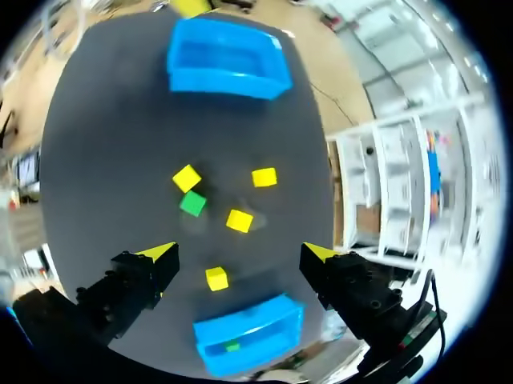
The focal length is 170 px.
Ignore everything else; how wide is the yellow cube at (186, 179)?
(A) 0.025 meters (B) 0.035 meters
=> B
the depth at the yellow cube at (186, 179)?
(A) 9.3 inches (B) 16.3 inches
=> A
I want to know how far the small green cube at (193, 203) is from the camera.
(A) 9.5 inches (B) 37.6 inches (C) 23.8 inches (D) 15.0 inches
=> A
